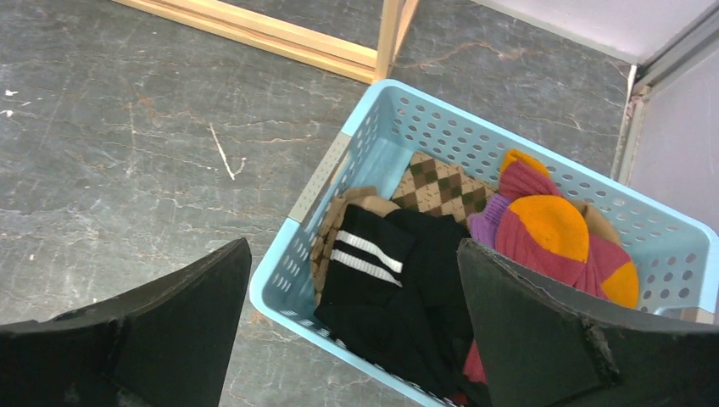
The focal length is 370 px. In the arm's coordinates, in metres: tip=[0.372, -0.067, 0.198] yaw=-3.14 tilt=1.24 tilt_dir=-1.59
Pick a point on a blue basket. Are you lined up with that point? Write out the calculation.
Blue basket: pixel (403, 122)
Going straight down, the gripper lands at: (341, 291)
Offset right in the image ≈ 0.054 m
Offset up in the image ≈ 0.152 m
Image right, in the arm's axes = (cos(yaw), sin(yaw)) = (cos(-3.14), sin(-3.14)) = (-1.000, -0.002)
Image up, in the arm's axes = (-sin(yaw), cos(yaw)) = (0.002, -1.000)
Move = offset right × image right + offset up × image up = 0.054 × (-1.000, -0.002) + 0.152 × (0.002, -1.000) = (-0.054, -0.152) m
New position = tip + move = (0.372, -0.067) + (-0.054, -0.152) = (0.318, -0.219) m
Distance to move = √((-0.054)² + (-0.152)²) = 0.161 m
Lined up (within 0.02 m)? 0.161 ≥ 0.02, so no
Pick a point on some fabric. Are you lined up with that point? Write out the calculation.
Fabric: pixel (437, 191)
Going straight down, the gripper lands at: (341, 291)
Offset right in the image ≈ 0.089 m
Offset up in the image ≈ 0.094 m
Image right, in the arm's axes = (cos(yaw), sin(yaw)) = (cos(-3.14), sin(-3.14)) = (-1.000, -0.002)
Image up, in the arm's axes = (-sin(yaw), cos(yaw)) = (0.002, -1.000)
Move = offset right × image right + offset up × image up = 0.089 × (-1.000, -0.002) + 0.094 × (0.002, -1.000) = (-0.089, -0.094) m
New position = tip + move = (0.372, -0.067) + (-0.089, -0.094) = (0.283, -0.161) m
Distance to move = √((-0.089)² + (-0.094)²) = 0.129 m
Lined up (within 0.02 m)? 0.129 ≥ 0.02, so no
